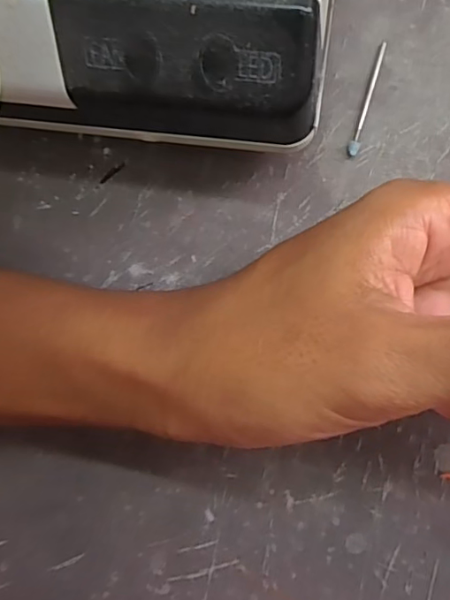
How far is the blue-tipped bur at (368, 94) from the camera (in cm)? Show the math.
Edges: (386, 42), (350, 158)
Physical size: about 4.6 cm
Size in the image = sqrt((386 - 350)^2 + (158 - 42)^2) = 121 px
Focal length: about 530 px
Depth = focal length * physical size / size in the image = 530 * 4.6 / 121 = 20.1 cm
